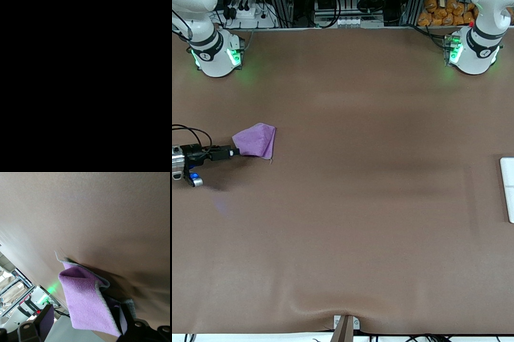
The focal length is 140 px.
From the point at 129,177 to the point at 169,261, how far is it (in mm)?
66

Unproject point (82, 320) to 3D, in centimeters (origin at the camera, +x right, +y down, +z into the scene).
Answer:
(-0.3, 10.2, 21.9)

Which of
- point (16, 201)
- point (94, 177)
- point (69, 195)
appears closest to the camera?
point (94, 177)

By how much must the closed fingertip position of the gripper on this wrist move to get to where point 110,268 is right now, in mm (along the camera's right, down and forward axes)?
(29, -47, 3)

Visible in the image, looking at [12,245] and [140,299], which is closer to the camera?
[140,299]

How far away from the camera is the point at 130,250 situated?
0.397 feet

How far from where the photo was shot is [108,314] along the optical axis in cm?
16.6

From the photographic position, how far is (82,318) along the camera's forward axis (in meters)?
0.215

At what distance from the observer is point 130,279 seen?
155mm

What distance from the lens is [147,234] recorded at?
9.7 cm

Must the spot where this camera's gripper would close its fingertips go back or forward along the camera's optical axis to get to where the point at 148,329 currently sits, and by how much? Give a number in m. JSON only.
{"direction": "back", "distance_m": 0.061}

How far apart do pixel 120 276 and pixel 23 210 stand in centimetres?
18.7

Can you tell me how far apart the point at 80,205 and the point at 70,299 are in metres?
0.149

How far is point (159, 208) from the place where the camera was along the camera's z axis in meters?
0.079

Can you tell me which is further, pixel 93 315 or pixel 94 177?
pixel 93 315

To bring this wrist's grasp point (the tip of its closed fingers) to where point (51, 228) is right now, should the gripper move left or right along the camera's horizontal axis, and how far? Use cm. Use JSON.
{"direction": "left", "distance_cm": 5.1}

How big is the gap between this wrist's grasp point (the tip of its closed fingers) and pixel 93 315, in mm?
39

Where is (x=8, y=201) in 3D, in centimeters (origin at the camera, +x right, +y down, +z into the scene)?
(-13.3, -9.8, 24.9)

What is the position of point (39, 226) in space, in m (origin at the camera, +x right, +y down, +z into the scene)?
(-0.073, -0.051, 0.230)

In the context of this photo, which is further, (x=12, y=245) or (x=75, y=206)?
(x=12, y=245)

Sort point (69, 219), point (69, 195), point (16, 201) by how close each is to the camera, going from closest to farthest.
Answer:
1. point (69, 195)
2. point (69, 219)
3. point (16, 201)

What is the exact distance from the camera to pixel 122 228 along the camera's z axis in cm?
11.1

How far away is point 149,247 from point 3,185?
0.749 ft

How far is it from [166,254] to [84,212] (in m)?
0.080

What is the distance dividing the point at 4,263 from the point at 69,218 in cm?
238.3

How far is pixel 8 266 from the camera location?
224.0 cm

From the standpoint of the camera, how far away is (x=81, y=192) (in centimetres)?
11.5
